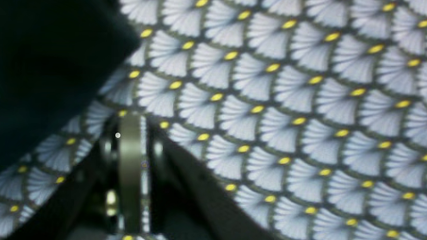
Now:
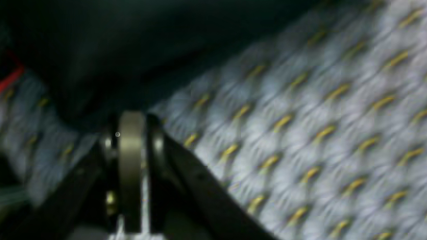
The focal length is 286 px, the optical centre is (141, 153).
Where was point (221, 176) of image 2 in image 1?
hidden
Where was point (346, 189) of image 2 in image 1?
hidden
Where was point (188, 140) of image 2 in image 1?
hidden
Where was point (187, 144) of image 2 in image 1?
hidden
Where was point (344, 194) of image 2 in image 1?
out of view
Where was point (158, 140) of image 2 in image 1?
on the gripper
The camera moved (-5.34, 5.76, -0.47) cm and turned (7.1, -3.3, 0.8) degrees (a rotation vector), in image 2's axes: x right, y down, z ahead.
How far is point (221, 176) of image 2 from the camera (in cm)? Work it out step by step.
Match in image 1: hidden, so can't triangulate
Estimated depth ≈ 19.3 cm
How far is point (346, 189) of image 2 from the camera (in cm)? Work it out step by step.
Match in image 1: hidden, so can't triangulate
Estimated depth ≈ 18.7 cm
